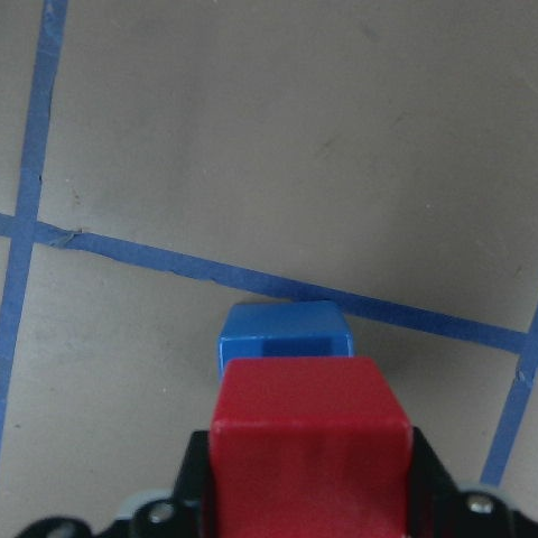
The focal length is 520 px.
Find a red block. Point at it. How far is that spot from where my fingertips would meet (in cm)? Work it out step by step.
Where the fingertips would meet: pixel (304, 456), depth ≈ 16.0 cm
Red block: pixel (312, 434), depth ≈ 12.5 cm
Forward = object depth − fingertip depth = 12.5 − 16.0 = -3.5 cm
Right of the fingertips ≈ -0.1 cm
Down from the fingertips ≈ -1.8 cm
Distance = √(forward² + right² + down²) = √((-3.5)² + (-0.1)² + (-1.8)²) = 3.9 cm
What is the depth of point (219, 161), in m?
0.226
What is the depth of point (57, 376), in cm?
24.4
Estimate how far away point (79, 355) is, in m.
0.242
